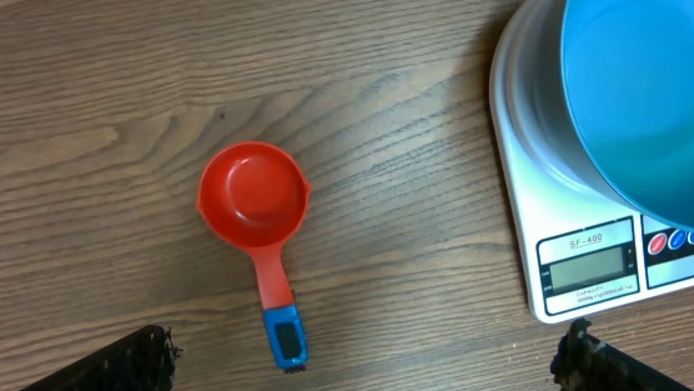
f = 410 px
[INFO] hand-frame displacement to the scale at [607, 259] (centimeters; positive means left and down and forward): (-15.7, 7.8, 15.5)
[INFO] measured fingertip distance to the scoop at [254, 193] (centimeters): 18.8
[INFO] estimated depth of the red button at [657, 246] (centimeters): 27.0
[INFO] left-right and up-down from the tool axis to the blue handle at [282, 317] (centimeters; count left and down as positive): (5.6, 10.5)
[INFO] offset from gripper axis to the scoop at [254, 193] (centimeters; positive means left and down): (7.5, 3.6)
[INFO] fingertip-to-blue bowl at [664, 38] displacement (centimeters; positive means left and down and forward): (-17.3, -5.7, 18.5)
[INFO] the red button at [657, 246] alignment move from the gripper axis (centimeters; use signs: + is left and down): (-19.2, 7.1)
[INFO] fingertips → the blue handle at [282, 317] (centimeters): 17.6
